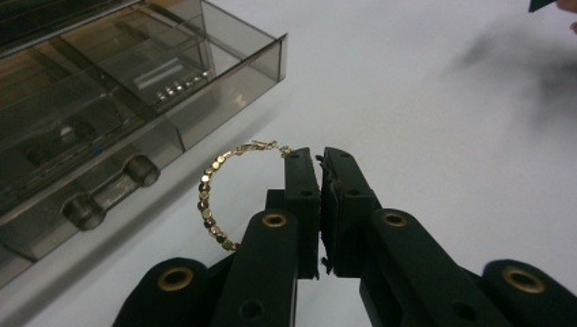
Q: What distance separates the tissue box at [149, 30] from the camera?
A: The camera can't see the tissue box from here.
Q: Does this frame include the box? Write 1 for yes and 0 for no.
A: 1
Q: depth from camera for the spot at pixel [328, 56]
A: About 31.8 centimetres.
Q: Estimate the camera's range to the spot at pixel [315, 147].
A: About 24.2 centimetres.
